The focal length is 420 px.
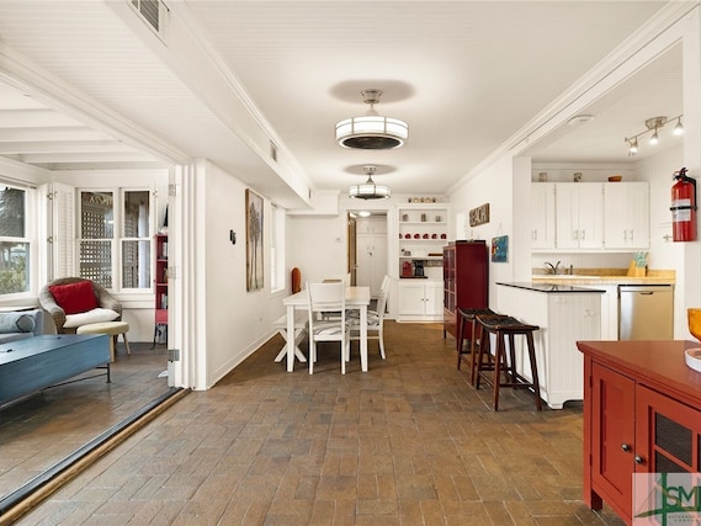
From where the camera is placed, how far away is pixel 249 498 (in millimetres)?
2139

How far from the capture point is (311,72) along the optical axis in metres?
3.08

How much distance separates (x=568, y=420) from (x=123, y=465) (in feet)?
10.0

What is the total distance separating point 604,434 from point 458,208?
6.25 metres

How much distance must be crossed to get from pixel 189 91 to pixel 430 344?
465cm

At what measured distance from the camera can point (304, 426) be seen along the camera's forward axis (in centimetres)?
304

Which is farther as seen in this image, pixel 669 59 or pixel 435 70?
pixel 435 70

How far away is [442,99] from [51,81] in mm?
2772

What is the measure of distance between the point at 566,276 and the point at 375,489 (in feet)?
14.6

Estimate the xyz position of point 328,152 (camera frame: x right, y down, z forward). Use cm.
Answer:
(-28, -142, 534)

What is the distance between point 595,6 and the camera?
2256mm

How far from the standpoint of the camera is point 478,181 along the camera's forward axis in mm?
6364

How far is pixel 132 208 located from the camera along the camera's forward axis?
6137mm

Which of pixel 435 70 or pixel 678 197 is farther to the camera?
pixel 435 70

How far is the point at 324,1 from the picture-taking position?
224 centimetres

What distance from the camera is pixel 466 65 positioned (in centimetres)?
298

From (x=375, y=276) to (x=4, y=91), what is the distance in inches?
324

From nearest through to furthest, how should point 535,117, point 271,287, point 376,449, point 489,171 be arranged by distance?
point 376,449
point 535,117
point 489,171
point 271,287

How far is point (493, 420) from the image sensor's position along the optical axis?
310 cm

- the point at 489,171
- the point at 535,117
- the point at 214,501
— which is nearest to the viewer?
the point at 214,501

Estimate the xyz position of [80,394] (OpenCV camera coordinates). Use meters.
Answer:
(-2.43, 1.19, 3.85)

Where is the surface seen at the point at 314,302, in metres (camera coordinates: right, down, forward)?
(-0.38, 0.42, 4.47)

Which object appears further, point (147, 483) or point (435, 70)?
point (435, 70)
